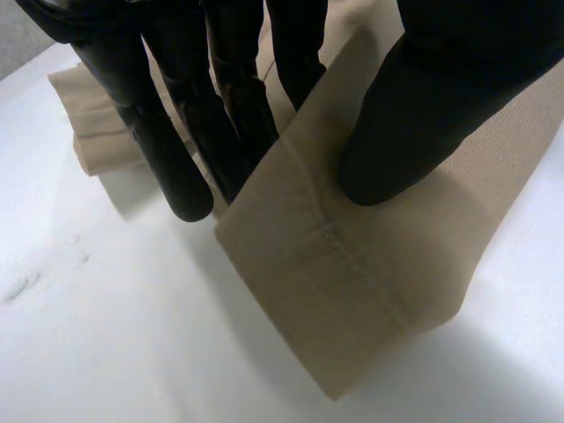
Input: What distance is the spot at [50, 385] from the camera at (mm)?
Output: 168 mm
Input: From where this photo was taken, how far away is the spot at [515, 367] (mm)?
Output: 120 mm
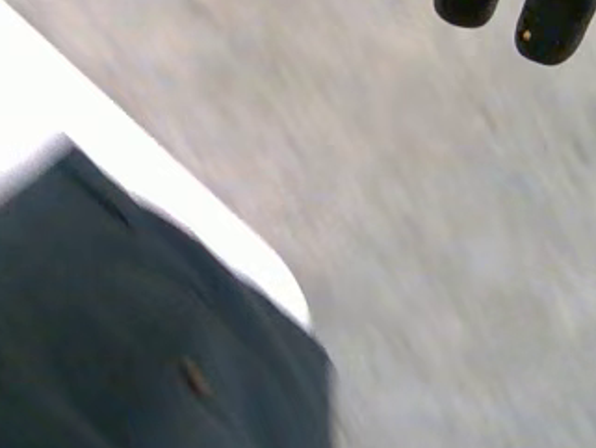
Input: What distance is the spot at [396, 79] from the camera at (mm)?
Output: 593 mm
Input: From where this photo was taken, how far away is the spot at [591, 272] (mm)?
Output: 646 mm
